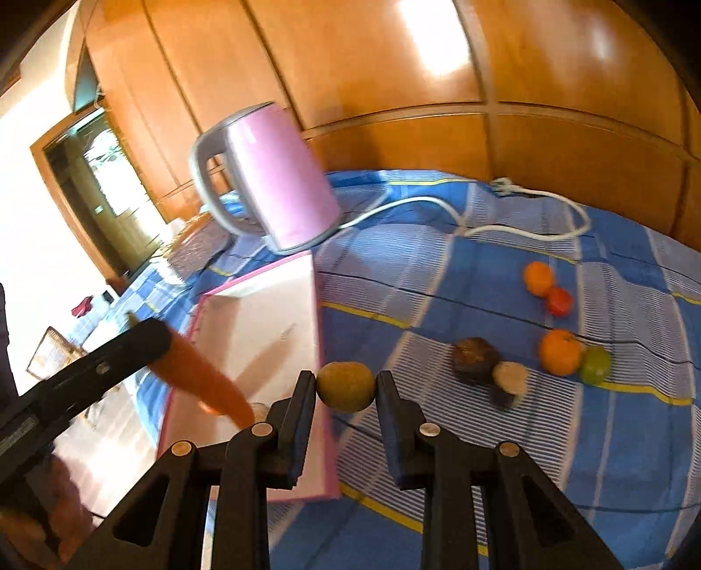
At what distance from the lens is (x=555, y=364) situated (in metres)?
0.164

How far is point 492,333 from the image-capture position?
0.729ft

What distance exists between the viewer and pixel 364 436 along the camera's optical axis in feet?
0.629

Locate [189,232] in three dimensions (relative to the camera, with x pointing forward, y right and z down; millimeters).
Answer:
(492, -330, -158)

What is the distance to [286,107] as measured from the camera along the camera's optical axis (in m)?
0.451

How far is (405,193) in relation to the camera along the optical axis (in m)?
0.448

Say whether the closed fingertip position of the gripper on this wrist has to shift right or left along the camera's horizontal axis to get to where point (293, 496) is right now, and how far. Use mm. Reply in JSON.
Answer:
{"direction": "left", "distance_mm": 35}

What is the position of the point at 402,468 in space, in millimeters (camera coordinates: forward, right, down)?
(67, 17, 47)

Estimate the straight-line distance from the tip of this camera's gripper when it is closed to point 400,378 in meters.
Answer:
0.103

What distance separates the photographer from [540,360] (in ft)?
0.611

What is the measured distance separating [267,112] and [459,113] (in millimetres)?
293

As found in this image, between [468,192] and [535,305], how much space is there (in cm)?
23.4

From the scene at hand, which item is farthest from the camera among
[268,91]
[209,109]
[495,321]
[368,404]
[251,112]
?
[209,109]

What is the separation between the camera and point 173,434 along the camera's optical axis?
8.85 inches

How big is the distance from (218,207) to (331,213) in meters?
0.173

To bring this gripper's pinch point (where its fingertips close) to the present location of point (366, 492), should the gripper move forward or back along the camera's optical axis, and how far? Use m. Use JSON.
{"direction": "forward", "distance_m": 0.030}

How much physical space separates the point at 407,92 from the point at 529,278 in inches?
13.78

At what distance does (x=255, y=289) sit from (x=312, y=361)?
175mm

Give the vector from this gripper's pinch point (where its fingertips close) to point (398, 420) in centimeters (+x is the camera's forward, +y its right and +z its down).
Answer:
(-4.5, 1.7, 0.2)

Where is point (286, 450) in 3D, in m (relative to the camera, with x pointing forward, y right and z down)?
(0.072, -0.017, 0.043)

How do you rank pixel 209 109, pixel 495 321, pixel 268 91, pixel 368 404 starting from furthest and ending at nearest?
pixel 209 109 > pixel 268 91 > pixel 495 321 > pixel 368 404

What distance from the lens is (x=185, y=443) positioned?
0.218 ft

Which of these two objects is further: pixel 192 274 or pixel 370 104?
pixel 192 274

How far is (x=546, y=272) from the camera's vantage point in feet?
0.704

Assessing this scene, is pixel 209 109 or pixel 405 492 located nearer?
pixel 405 492

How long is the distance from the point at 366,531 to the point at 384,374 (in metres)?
0.128

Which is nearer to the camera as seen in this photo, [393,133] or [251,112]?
[251,112]
